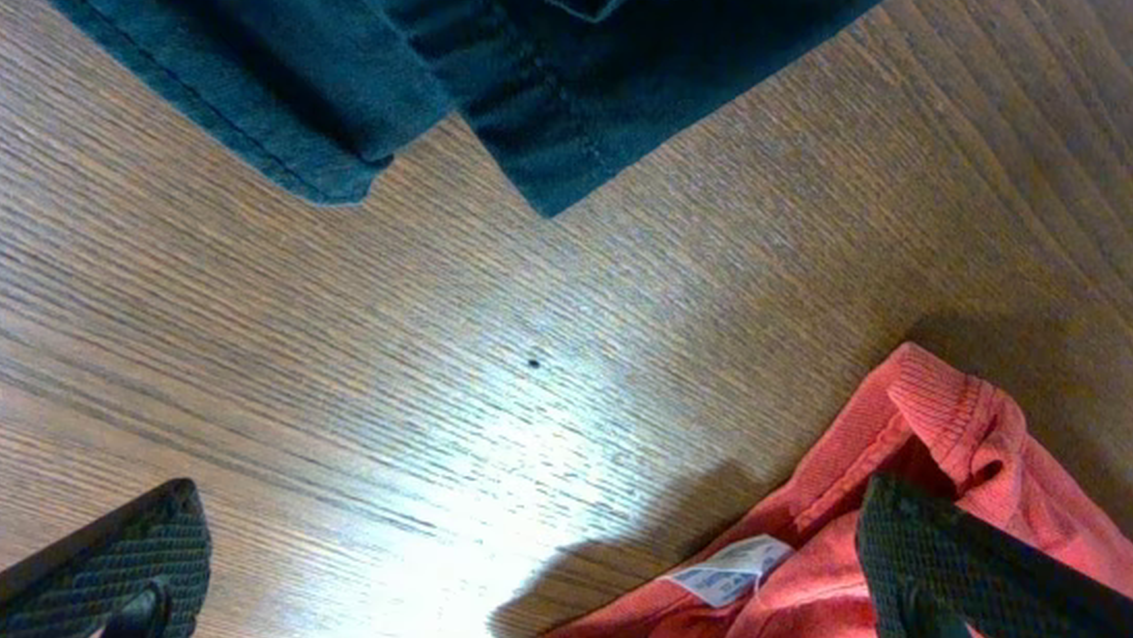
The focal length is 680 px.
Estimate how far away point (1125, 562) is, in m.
0.19
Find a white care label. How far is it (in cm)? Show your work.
Position in the image: (732, 572)
Edges: (691, 592), (788, 545)
Span in pixels = sqrt((788 - 691)^2 + (592 - 545)^2) = 108 px
Physical span: about 3.2 cm
Depth = focal length * physical span / span in pixels = 680 * 3.2 / 108 = 20.1 cm
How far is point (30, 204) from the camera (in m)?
0.13
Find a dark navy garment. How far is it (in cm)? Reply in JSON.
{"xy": [326, 21], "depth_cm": 8.9}
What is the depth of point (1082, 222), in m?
0.17
